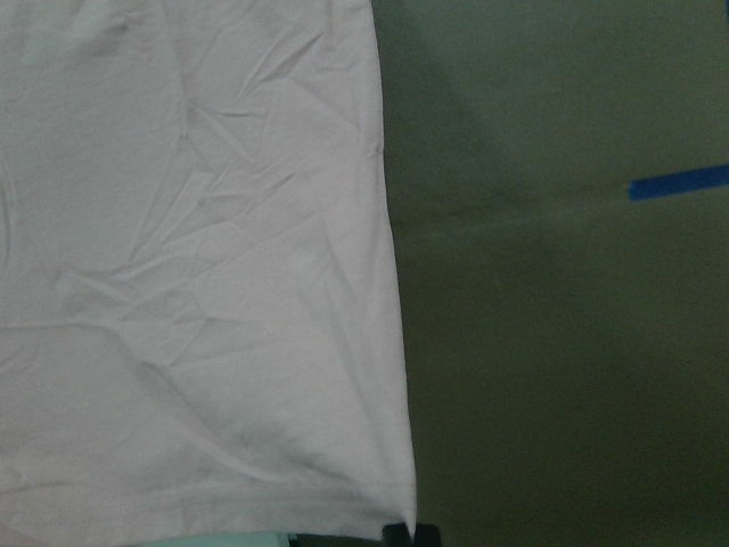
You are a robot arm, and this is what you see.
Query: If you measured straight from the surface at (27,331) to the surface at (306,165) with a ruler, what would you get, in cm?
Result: 19
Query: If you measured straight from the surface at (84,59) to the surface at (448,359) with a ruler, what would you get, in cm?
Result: 26
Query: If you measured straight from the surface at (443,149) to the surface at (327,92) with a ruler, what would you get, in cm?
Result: 7
